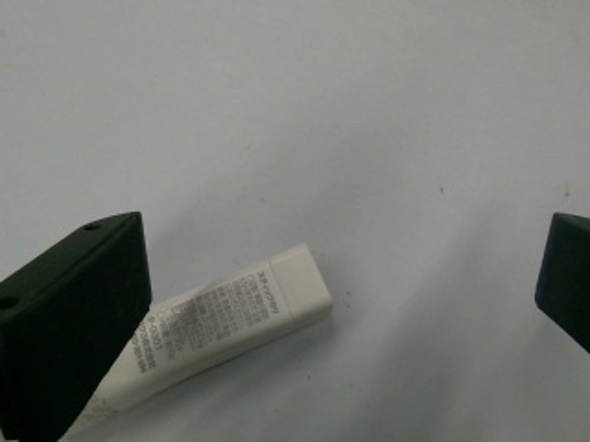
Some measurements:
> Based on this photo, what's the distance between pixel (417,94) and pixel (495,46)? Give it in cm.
4.0 cm
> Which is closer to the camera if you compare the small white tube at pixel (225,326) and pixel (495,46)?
the small white tube at pixel (225,326)
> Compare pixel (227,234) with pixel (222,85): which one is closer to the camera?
pixel (227,234)
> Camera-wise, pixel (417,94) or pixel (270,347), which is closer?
pixel (270,347)
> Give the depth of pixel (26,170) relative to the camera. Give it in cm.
15.5 cm
